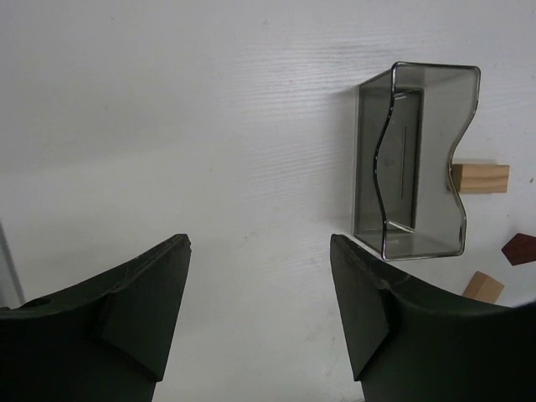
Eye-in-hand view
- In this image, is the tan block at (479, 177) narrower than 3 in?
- Yes
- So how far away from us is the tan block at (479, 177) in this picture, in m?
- Close to 0.337 m.
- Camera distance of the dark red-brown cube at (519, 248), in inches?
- About 14.4 in from the camera.
